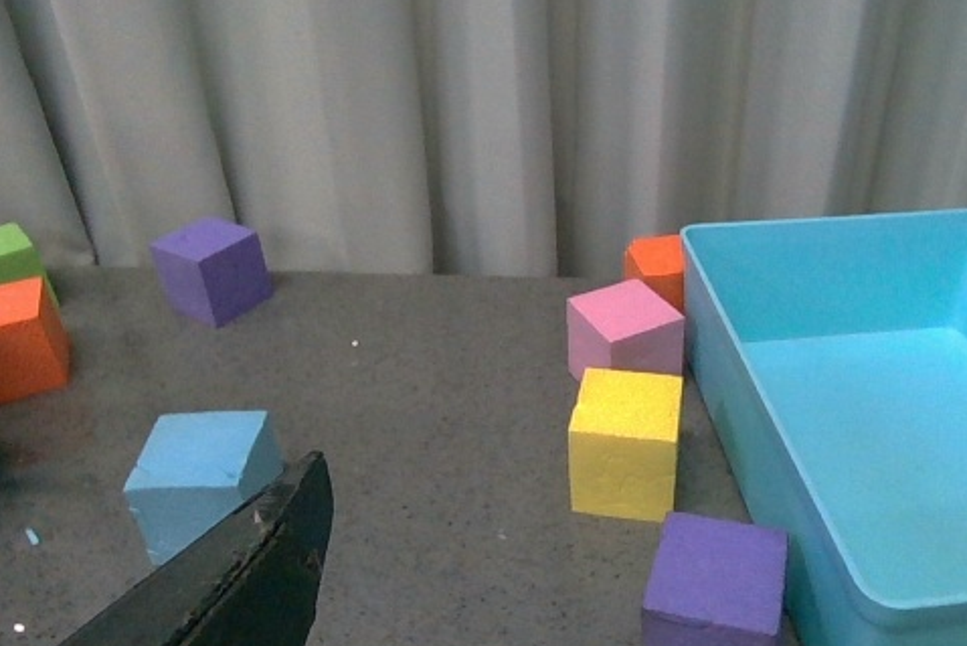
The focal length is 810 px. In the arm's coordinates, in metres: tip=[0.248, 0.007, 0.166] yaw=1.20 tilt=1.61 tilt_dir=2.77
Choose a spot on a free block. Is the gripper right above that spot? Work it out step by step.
Free block: pixel (711, 606)
Where the gripper would land: below the picture
Offset right in the picture ≈ 0.042 m
Offset up in the picture ≈ 0.161 m
Picture right, in the arm's axes = (cos(yaw), sin(yaw)) = (cos(1.20), sin(1.20)) = (0.362, 0.932)
Picture up, in the arm's axes = (-sin(yaw), cos(yaw)) = (-0.932, 0.362)
Move = offset right × picture right + offset up × picture up = 0.042 × (0.362, 0.932) + 0.161 × (-0.932, 0.362) = (-0.135, 0.097) m
Target = tip + move = (0.248, 0.007) + (-0.135, 0.097) = (0.113, 0.104) m
Distance to move = √((-0.135)² + 0.097²) = 0.166 m
Lined up (within 0.02 m)? 0.166 ≥ 0.02, so no
